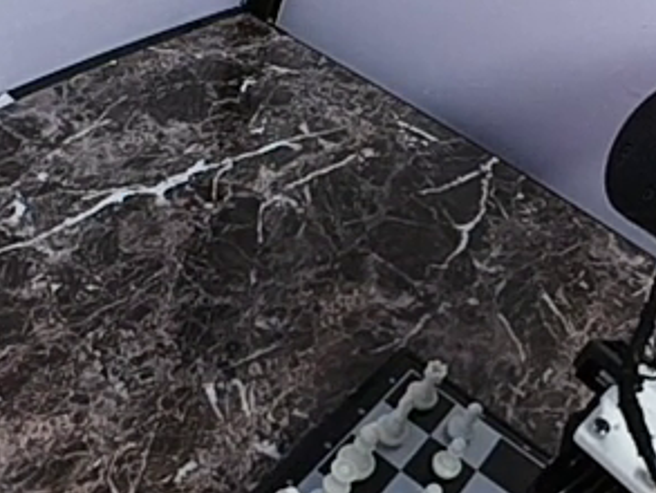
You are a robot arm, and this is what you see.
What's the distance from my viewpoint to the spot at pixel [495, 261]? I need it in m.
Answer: 0.563 m
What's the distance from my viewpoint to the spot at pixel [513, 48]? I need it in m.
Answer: 0.705 m
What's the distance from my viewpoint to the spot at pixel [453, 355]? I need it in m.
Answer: 0.476 m
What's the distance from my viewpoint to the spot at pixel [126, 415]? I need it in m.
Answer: 0.378 m
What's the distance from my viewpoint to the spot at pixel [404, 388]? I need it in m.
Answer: 0.422 m
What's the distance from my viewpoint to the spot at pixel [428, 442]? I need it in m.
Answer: 0.397 m
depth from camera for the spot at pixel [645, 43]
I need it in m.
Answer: 0.632 m
